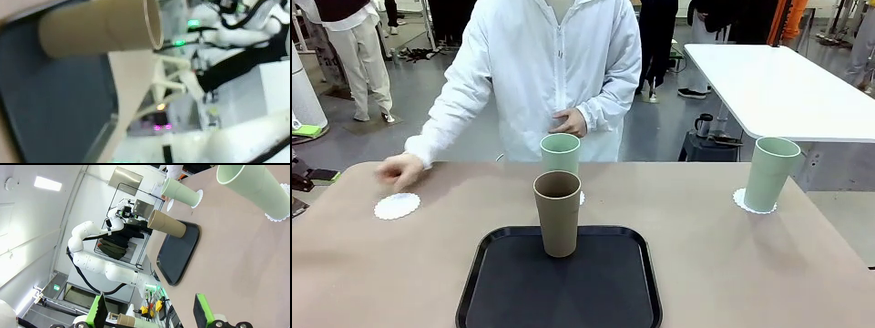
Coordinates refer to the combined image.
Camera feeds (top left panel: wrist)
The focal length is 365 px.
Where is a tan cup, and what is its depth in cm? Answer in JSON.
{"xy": [99, 22], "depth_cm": 45.5}
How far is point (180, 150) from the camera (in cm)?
99.7
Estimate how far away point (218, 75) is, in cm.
235.0
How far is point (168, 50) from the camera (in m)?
2.348
